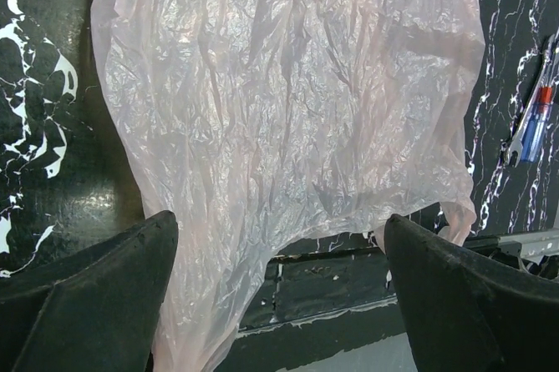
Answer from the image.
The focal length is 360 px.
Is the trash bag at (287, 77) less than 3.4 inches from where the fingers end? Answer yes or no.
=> no
